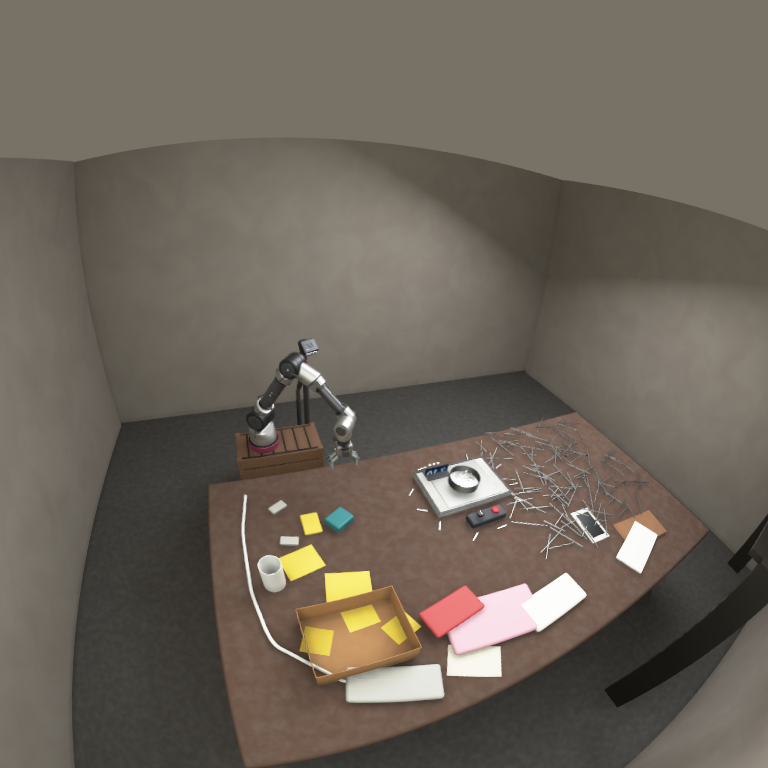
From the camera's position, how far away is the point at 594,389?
3.950 meters

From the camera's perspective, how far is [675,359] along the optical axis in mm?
2879

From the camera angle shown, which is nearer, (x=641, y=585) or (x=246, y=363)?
(x=641, y=585)

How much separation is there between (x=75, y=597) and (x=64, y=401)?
1.436 m

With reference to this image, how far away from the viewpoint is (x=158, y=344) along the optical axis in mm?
3185

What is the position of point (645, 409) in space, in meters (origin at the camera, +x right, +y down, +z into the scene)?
(2.750, 0.268, 3.282)

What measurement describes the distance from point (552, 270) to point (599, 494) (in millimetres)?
3247

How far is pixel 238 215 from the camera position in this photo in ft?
9.570

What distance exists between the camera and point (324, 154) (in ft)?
9.531

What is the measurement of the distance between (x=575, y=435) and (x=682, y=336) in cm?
164.9

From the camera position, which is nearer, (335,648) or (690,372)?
(335,648)

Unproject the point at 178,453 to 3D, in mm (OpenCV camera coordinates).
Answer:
(-1924, 651, 3115)

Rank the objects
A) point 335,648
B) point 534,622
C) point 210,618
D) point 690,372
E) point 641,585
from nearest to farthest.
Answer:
point 335,648 < point 534,622 < point 641,585 < point 210,618 < point 690,372

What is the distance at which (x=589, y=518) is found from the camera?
1830 millimetres

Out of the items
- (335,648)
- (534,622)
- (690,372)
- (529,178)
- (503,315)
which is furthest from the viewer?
(503,315)

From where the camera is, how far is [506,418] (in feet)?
13.280

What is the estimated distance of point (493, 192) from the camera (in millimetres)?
3644

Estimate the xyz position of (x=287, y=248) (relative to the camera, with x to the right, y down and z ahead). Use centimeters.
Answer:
(-89.0, -125.0, 323.5)

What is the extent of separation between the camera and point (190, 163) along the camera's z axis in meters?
2.519

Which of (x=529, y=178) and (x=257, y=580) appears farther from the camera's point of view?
(x=529, y=178)

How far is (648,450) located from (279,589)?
12.332ft

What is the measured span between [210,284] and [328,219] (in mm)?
1248

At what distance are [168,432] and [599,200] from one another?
17.260ft
